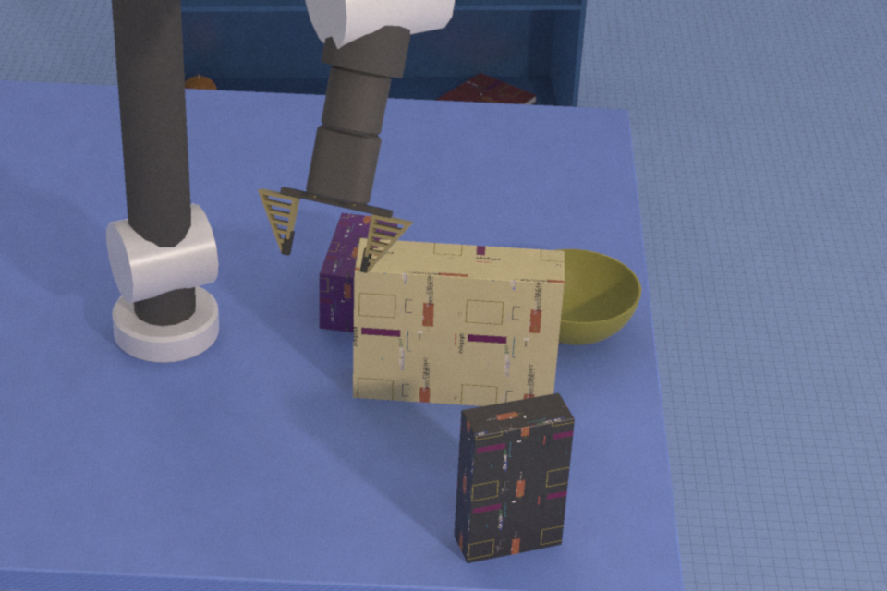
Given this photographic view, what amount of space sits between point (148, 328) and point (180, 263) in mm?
93

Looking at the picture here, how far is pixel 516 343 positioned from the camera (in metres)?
1.932

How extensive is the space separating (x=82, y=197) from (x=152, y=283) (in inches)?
14.48

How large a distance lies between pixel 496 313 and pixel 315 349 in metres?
0.248

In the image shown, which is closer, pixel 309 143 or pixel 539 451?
pixel 539 451

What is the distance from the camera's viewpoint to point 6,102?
8.106 feet

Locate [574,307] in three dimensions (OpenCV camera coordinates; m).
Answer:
(0.151, 0.014, 2.130)

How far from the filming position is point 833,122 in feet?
12.507

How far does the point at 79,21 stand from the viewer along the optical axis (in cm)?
404.1

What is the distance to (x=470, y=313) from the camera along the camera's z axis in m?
1.912

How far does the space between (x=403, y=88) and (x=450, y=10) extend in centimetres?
234.7

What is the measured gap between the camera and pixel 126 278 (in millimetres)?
1975

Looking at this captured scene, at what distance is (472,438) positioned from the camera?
5.580 ft

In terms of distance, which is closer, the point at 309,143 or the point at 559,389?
the point at 559,389

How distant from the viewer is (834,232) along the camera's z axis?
3.473 metres

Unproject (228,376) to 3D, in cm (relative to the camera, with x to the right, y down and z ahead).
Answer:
(-23.4, 8.8, 200.8)

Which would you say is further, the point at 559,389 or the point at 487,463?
the point at 559,389
